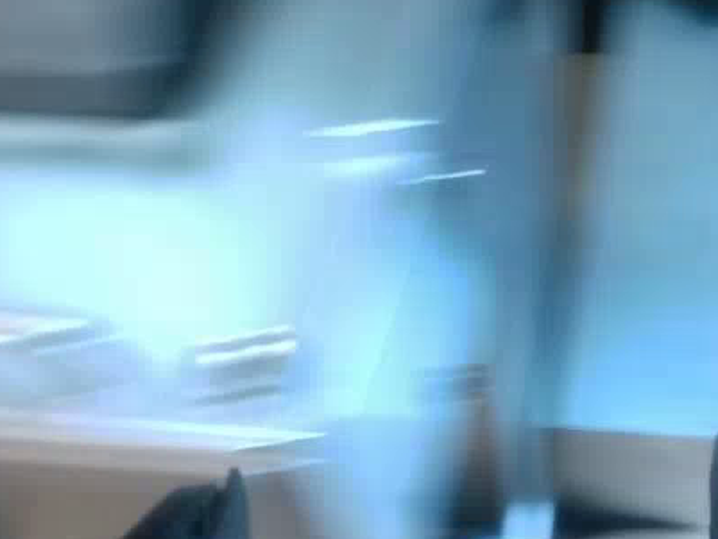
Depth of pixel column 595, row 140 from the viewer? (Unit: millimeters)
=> Approximately 525 mm.
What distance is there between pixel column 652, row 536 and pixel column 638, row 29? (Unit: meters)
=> approx 0.262 m
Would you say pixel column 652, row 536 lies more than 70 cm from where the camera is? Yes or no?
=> No
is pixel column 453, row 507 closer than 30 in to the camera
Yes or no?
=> Yes
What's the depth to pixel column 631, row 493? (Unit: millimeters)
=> I'd say 446 mm.
